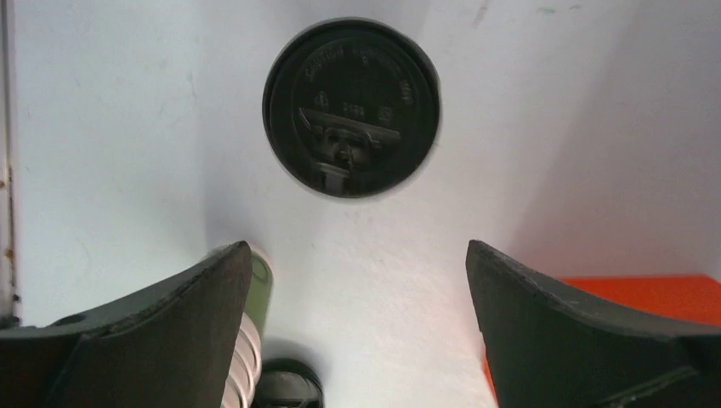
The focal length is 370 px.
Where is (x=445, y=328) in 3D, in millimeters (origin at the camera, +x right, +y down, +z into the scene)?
(84, 126, 371)

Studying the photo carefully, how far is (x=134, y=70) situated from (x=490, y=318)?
0.981 ft

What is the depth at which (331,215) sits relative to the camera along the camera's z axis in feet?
1.056

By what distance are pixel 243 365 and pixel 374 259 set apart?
0.498 ft

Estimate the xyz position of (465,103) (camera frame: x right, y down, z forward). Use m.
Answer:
(0.081, -0.080, 0.286)

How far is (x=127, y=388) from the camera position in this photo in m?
0.070

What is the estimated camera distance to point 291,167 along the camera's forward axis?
180mm

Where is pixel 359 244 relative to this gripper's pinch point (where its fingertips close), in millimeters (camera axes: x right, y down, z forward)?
(-1, 18, 184)

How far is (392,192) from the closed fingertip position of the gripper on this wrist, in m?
0.170

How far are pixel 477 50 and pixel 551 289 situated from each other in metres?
0.227

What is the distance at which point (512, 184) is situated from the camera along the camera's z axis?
31.1 cm

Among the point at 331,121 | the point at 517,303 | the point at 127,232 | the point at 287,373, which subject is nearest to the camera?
the point at 517,303

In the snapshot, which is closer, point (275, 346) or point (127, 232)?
point (127, 232)

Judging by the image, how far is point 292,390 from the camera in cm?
38.1

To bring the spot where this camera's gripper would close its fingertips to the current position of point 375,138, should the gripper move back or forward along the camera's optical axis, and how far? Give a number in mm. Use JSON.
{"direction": "forward", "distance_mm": 29}

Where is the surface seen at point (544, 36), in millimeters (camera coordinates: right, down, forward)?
(134, -125, 267)

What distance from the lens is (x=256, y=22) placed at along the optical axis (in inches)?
10.34

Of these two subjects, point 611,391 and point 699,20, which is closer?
point 611,391

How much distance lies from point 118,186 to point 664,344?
0.363 m

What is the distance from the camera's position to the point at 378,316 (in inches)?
14.38

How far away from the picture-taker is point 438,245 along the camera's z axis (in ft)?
1.096

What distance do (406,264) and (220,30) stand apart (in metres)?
0.246

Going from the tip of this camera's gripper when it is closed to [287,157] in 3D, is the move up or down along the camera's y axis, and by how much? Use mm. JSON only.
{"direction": "up", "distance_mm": 41}

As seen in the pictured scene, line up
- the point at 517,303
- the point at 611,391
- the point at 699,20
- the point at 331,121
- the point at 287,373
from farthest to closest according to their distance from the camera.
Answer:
the point at 287,373
the point at 699,20
the point at 331,121
the point at 517,303
the point at 611,391

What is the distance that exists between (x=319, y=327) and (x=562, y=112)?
0.969ft

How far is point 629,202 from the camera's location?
31.8 centimetres

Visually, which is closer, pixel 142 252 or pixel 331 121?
pixel 331 121
